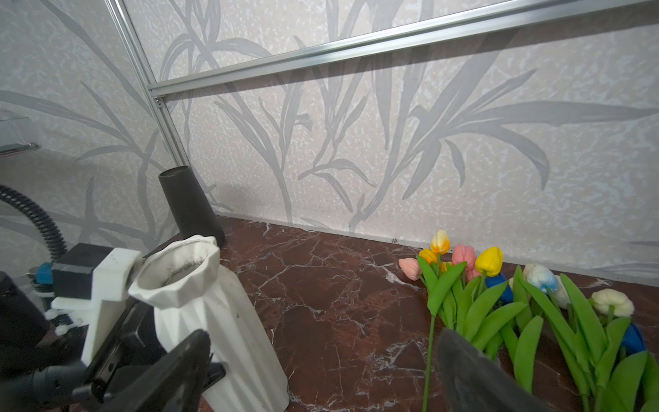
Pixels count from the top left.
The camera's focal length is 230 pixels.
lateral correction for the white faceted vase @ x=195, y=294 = Left.
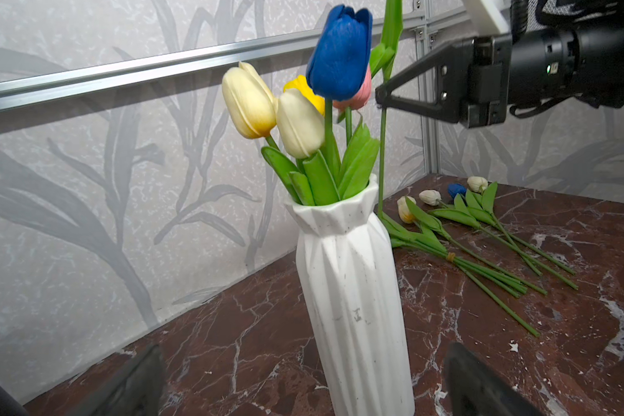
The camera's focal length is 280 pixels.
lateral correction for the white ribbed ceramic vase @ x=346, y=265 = Right.
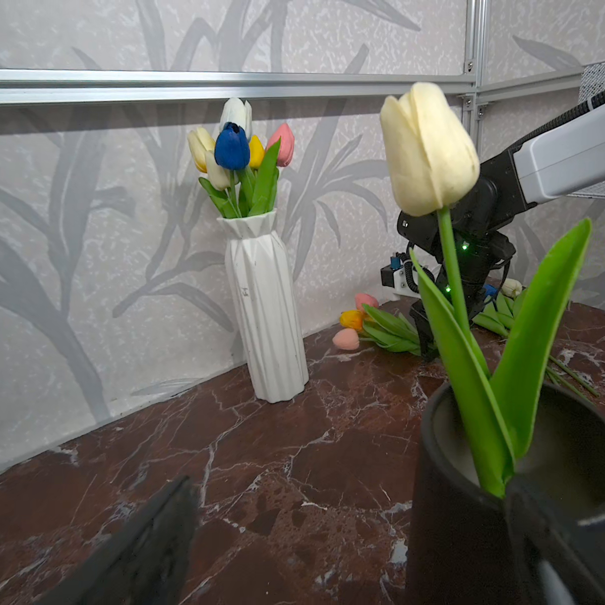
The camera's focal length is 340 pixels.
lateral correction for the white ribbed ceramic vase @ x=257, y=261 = Left.
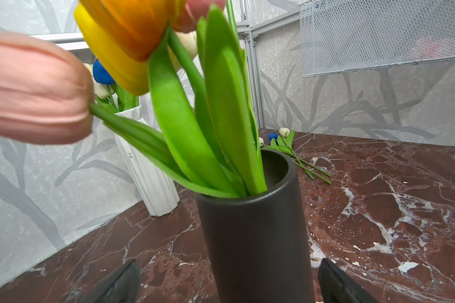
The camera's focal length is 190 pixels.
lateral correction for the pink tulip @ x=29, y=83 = Left.
